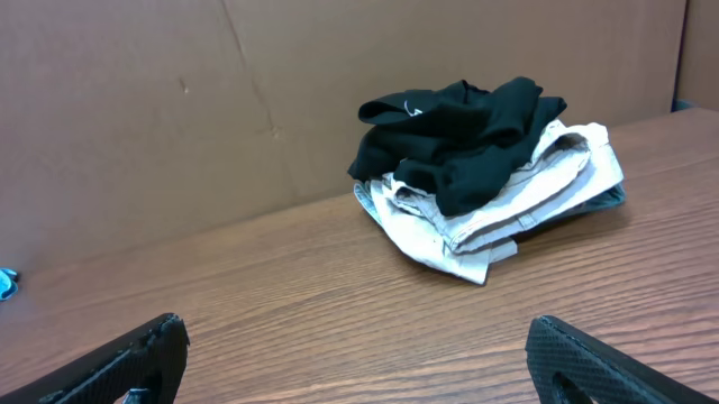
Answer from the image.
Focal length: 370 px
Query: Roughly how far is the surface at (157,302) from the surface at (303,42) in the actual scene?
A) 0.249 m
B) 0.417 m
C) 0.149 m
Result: B
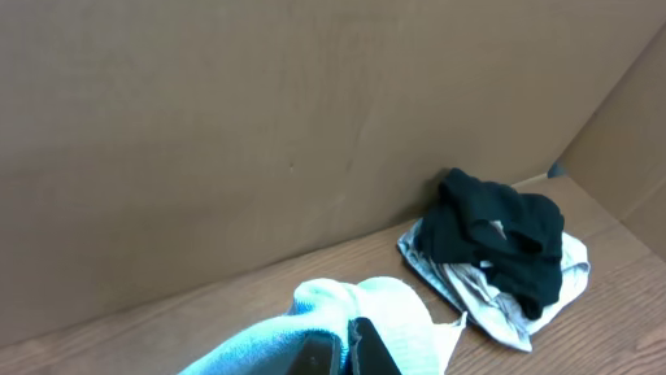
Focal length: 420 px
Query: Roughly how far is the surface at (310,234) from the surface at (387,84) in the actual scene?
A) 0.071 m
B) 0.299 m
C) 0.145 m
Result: B
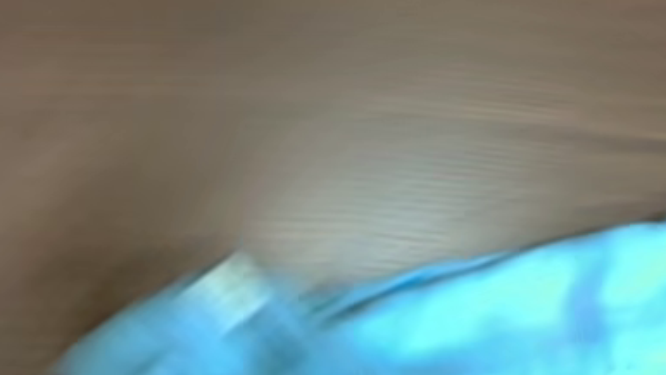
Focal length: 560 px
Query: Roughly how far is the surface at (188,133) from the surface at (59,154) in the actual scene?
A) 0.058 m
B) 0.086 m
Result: A
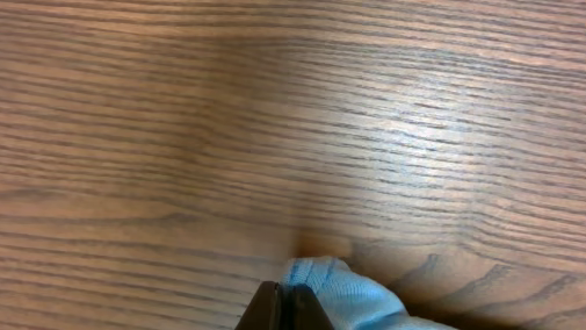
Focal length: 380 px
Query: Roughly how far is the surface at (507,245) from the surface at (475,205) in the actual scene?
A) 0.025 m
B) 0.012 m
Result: A
